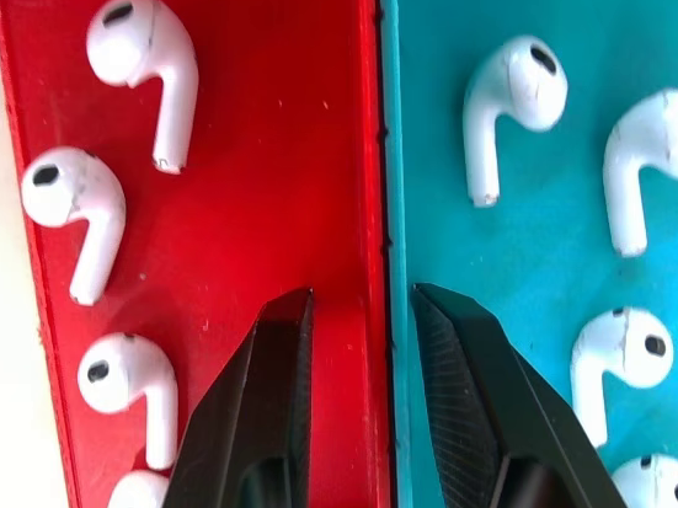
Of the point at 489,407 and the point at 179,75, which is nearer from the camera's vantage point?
the point at 489,407

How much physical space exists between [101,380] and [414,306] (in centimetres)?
6.5

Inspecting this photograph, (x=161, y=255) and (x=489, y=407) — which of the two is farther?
(x=161, y=255)

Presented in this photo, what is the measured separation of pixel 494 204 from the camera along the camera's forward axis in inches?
4.03

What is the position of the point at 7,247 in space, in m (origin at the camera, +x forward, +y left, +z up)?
(0.116, 0.080, 0.001)

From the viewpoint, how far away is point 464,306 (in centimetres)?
8.1

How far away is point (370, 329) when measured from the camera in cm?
9.5

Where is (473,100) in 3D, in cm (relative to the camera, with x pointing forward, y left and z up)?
(9.3, -2.6, 3.0)

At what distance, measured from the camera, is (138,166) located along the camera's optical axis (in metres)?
0.102

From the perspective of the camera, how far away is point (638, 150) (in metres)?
0.099

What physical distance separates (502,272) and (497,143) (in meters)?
0.028

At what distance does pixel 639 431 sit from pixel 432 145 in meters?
0.084

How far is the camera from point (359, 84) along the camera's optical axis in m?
0.091

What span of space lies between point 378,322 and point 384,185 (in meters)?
0.027

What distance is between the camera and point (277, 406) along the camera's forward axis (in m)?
0.064

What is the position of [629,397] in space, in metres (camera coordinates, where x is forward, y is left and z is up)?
(0.112, -0.068, -0.034)

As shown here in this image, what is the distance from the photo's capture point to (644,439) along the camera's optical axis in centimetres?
11.3

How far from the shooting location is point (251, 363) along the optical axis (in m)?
0.070

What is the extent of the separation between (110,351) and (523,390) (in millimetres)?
80
